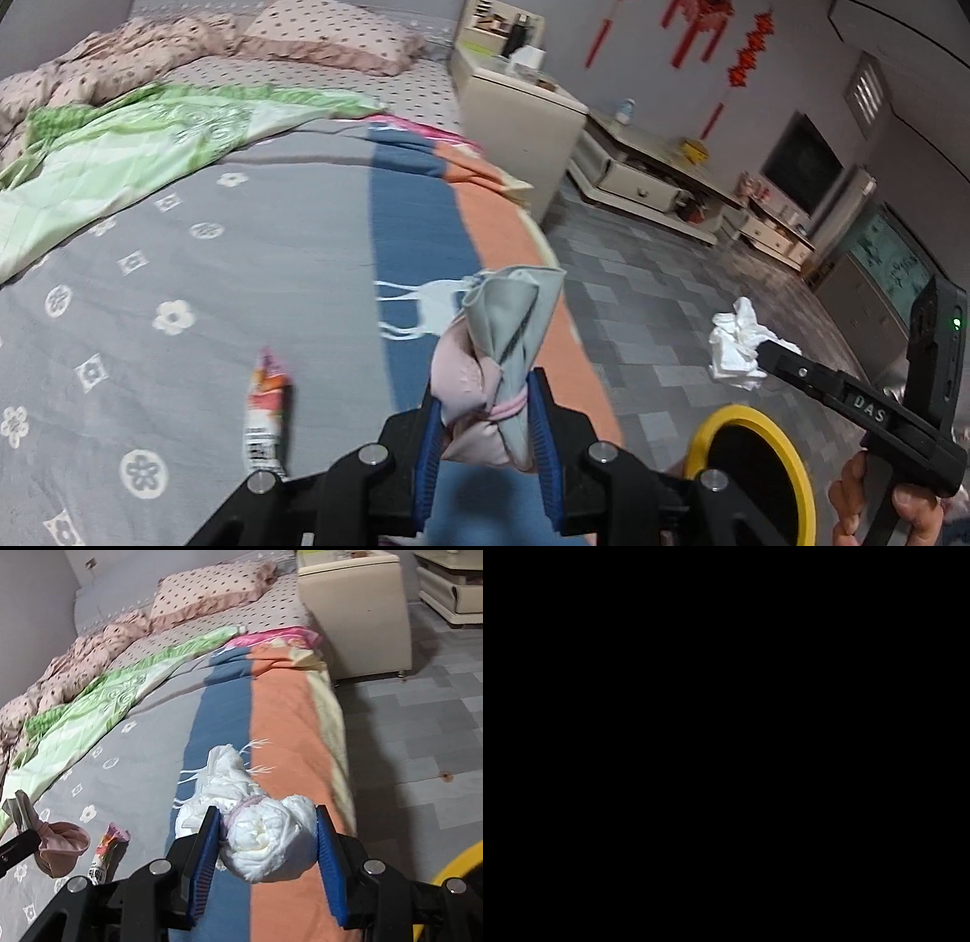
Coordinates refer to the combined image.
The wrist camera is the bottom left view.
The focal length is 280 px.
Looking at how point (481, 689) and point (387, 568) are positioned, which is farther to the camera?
point (481, 689)

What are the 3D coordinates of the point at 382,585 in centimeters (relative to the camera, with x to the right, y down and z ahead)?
(56.7, -66.7, 92.6)

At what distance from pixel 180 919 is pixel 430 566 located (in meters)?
2.35

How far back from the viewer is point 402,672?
1196 mm

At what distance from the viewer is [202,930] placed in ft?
0.85

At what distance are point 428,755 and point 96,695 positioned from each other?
1225 millimetres

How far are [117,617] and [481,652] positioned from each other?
2.59 metres

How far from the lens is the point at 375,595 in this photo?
0.96m

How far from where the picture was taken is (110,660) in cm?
153.4

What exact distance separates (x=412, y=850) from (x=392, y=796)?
0.668ft

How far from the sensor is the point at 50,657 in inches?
76.08

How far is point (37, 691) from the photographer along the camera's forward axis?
1.45 metres

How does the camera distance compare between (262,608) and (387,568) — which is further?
(262,608)

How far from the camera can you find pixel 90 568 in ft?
6.81

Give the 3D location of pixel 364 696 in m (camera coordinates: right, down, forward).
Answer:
(0.562, -0.227, 1.209)

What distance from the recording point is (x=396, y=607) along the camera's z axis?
38.27 inches
